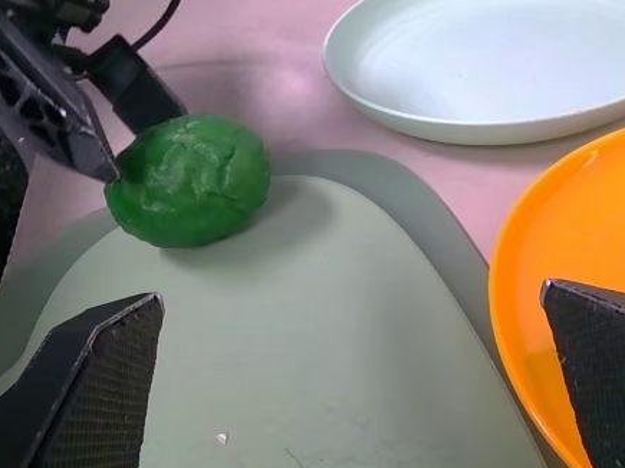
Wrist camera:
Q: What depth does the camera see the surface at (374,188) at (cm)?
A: 25.8 cm.
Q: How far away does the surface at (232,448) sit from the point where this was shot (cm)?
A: 17.7 cm.
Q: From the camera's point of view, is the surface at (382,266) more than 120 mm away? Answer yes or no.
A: Yes.
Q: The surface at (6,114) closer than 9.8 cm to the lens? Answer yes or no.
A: No.
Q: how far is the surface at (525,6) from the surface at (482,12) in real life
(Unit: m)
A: 0.026 m.
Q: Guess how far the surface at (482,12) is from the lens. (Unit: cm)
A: 36.6 cm.
